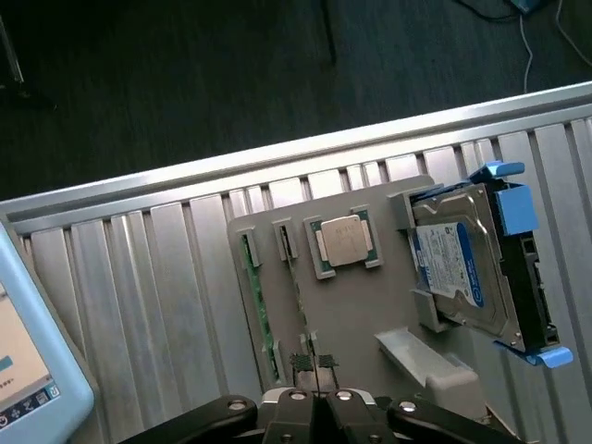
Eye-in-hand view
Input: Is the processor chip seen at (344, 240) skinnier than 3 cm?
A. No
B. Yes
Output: A
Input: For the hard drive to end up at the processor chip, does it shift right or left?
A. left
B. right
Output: A
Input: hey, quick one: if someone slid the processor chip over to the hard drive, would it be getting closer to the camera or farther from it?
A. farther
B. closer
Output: B
